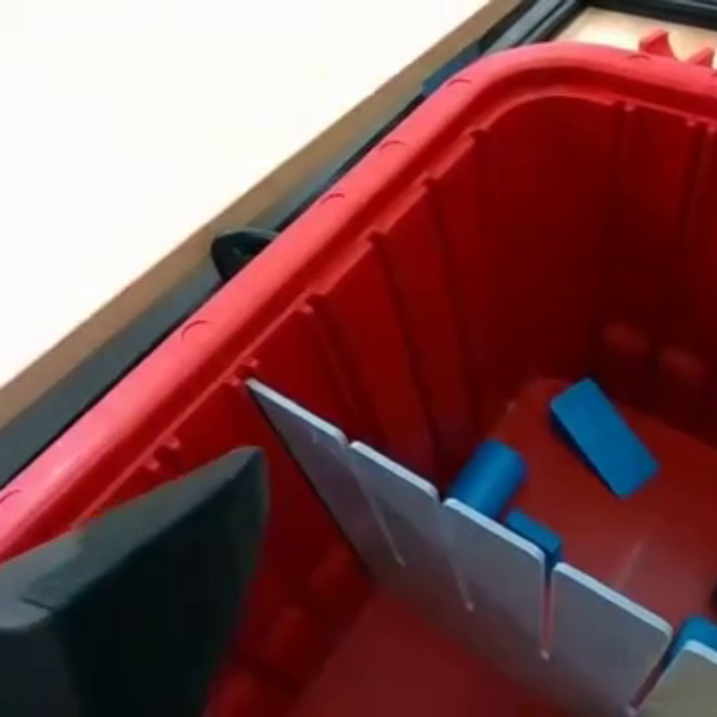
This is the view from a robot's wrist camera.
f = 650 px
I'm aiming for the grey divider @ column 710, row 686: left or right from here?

right

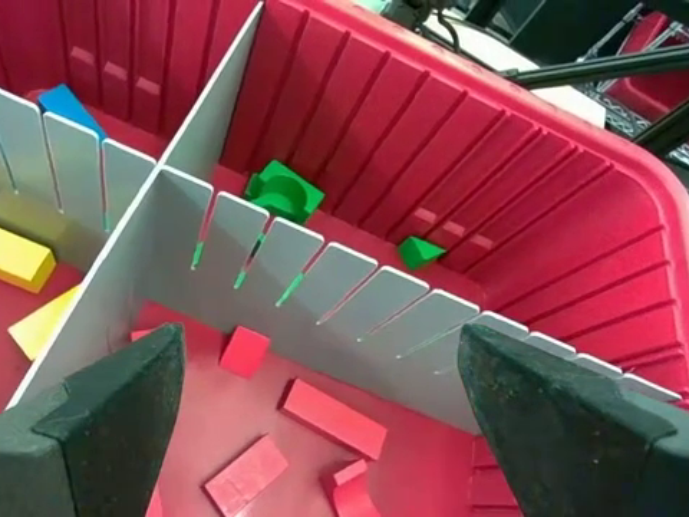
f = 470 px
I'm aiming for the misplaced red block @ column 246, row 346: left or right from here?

left

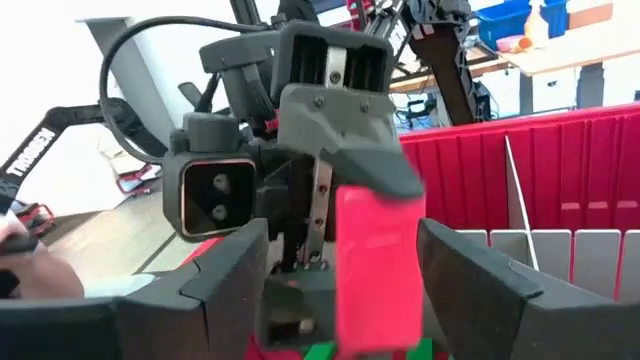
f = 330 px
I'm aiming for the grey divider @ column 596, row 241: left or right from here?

right

